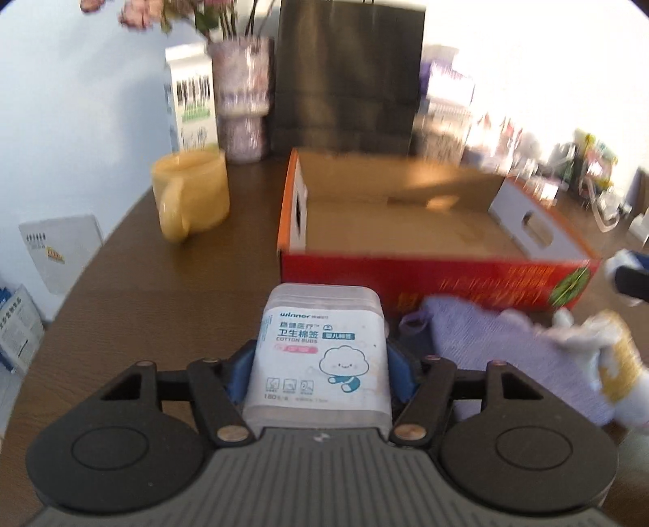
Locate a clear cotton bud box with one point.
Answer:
(321, 353)

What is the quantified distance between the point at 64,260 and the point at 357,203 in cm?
99.5

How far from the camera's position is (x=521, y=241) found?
1.168ft

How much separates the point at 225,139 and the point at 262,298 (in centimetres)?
39.4

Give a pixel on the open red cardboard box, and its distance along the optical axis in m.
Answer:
[438, 280], 0.218 m

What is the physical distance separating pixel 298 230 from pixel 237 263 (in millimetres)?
73

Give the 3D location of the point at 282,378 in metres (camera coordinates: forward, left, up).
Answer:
(0.112, 0.015, -0.042)

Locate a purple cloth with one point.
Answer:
[507,349]

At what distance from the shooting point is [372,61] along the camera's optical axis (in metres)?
0.433

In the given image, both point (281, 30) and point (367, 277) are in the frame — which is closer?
point (367, 277)

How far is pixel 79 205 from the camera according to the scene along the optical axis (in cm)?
66.0

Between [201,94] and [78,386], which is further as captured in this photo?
[201,94]

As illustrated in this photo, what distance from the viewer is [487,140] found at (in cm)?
58.4

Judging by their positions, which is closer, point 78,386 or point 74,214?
point 78,386

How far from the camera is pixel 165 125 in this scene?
22.28 inches

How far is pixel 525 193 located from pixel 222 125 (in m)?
0.526

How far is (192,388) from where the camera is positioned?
78 mm

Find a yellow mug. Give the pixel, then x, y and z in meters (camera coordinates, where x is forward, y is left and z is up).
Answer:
(191, 195), at (0.309, 0.146, 0.084)

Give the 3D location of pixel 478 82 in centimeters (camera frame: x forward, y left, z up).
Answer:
(51.7, -35.1, 42.4)

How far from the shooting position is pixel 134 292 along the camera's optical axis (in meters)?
0.259

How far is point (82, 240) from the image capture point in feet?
2.368
